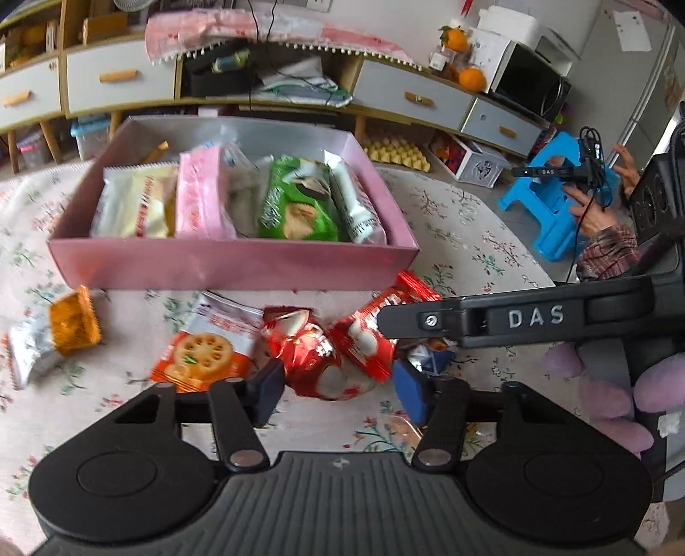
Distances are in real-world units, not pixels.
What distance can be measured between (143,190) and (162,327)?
0.324 ft

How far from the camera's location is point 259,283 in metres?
0.20

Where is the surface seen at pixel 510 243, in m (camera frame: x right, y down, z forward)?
(0.215, -0.060, 0.358)

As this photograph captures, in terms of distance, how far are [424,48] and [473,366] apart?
1283 mm

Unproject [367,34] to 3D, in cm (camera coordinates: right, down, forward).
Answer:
(9.1, -82.7, 77.6)

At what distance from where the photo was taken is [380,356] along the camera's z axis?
0.595 ft

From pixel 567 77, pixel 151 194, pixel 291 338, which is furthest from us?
pixel 567 77

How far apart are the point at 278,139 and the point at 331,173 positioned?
8.6 cm

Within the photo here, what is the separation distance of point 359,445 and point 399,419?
3.0 centimetres

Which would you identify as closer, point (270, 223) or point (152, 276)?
point (152, 276)

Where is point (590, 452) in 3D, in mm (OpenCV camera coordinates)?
(57, 37, 49)

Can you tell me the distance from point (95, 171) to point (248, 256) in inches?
6.25

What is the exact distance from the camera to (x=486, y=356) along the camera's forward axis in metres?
0.23

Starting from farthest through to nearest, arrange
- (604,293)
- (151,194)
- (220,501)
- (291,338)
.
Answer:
(151,194), (291,338), (604,293), (220,501)

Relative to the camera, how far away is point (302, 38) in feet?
2.25

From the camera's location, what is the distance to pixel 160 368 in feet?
0.48

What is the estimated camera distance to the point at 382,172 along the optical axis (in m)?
0.38

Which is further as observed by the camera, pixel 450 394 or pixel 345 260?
pixel 345 260

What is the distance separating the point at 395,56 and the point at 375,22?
0.871 ft

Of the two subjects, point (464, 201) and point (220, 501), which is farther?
point (464, 201)

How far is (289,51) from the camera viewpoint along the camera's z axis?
79.2cm

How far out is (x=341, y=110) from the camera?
908 mm

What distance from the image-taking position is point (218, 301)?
192 mm
